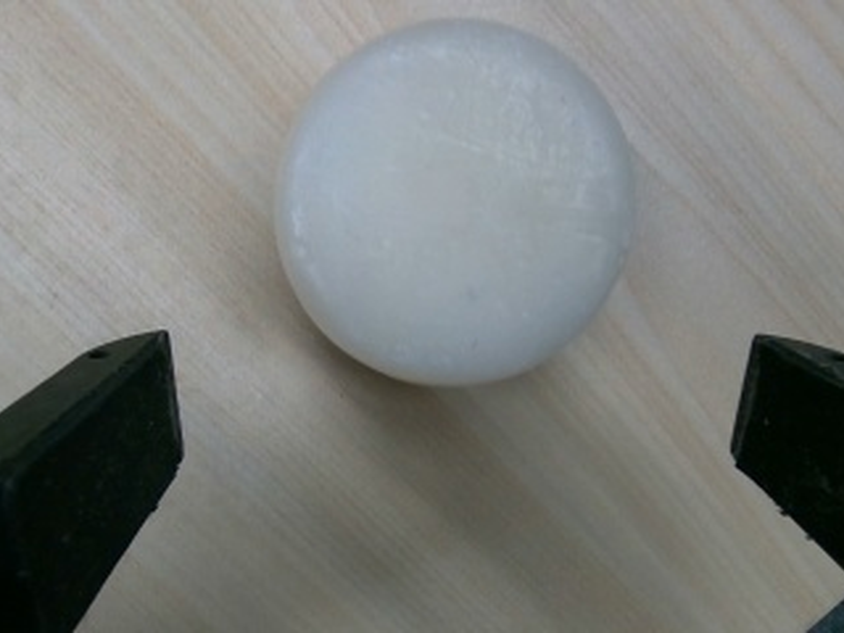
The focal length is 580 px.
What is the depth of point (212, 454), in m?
0.139
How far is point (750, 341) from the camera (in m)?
0.142
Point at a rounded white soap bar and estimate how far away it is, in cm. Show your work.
Location: (454, 217)
Endpoints: (278, 203), (631, 203)
Size in the image = 631 − 278 = 353 px
Physical size ≈ 6.3 cm
Depth = focal length × physical size ÷ size in the image = 580 × 6.3 ÷ 353 = 10.4 cm
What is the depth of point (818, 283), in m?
0.141
